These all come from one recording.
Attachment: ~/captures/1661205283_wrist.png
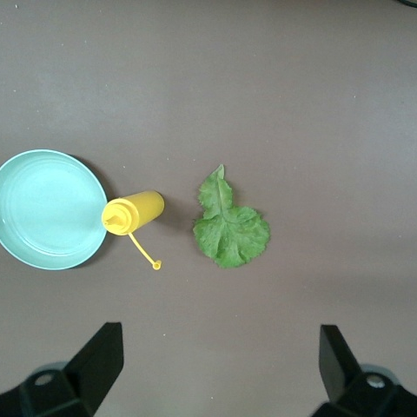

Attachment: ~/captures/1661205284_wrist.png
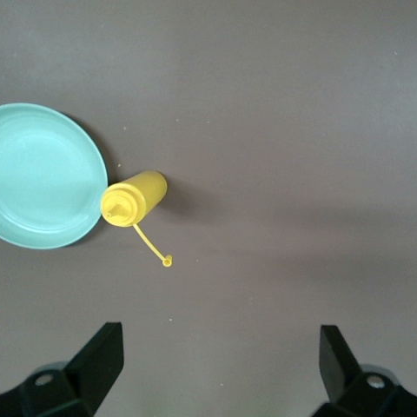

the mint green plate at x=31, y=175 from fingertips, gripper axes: 288 millimeters to the left, 72 millimeters up, 318 millimeters forward.
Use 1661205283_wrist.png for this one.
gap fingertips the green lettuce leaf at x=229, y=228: 396 millimeters.
